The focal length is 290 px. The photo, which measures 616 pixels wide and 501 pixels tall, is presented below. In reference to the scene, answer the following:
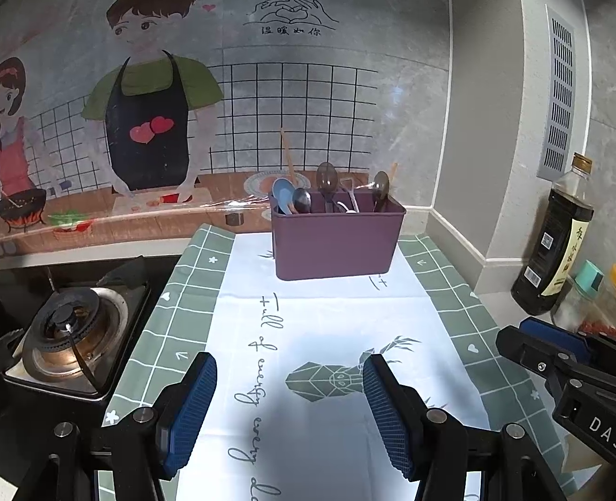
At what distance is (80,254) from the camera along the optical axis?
46.2 centimetres

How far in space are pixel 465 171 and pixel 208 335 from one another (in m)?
0.476

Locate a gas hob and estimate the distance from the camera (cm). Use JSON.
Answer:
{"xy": [70, 333], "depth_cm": 24.6}

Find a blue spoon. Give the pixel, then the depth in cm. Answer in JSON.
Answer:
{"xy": [282, 194], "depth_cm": 41.4}

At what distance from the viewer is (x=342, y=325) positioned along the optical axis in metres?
0.344

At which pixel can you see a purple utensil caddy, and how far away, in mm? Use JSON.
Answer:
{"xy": [334, 240], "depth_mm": 396}

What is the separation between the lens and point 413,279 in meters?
0.437

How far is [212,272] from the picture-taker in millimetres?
420

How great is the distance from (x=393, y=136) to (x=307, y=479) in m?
0.523

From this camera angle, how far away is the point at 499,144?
13.49 inches

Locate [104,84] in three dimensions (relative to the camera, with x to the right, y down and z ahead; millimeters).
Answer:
(-351, -312, 358)

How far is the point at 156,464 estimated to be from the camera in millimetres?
53

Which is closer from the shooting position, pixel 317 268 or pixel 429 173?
pixel 317 268

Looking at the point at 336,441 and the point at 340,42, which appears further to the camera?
the point at 340,42

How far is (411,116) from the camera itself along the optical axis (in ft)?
1.540

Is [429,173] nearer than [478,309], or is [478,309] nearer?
[478,309]

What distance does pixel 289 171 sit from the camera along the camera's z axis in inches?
19.74

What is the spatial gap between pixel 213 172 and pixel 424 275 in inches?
15.75

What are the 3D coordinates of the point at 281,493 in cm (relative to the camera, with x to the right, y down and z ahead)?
(-1.8, 19.0, 16.9)

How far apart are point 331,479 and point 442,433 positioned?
0.593 feet

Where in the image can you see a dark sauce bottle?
(556, 244)
